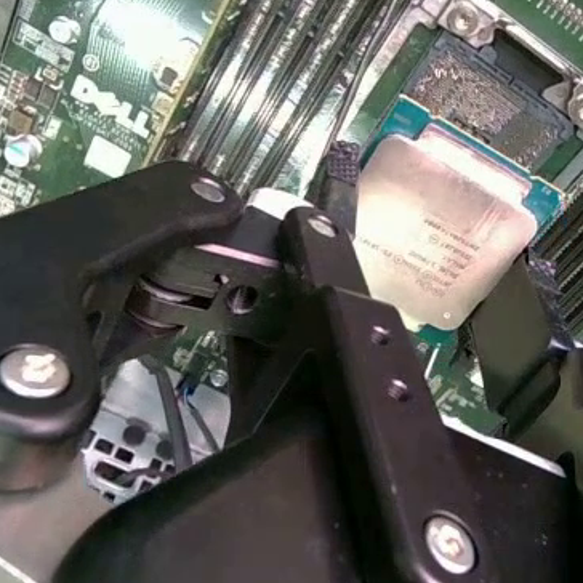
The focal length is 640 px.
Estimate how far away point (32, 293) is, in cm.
7.0
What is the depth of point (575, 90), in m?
0.188
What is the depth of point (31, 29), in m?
0.192
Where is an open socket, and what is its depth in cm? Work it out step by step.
Pixel: (502, 79)
Endpoints: (422, 61), (552, 148)
Apparent size = √((552 − 422)² + (148 − 61)²) = 156 px
Real size ≈ 5.0 cm
Distance from the camera = focal length × real size ÷ apparent size = 640 × 5.0 ÷ 156 = 20.5 cm
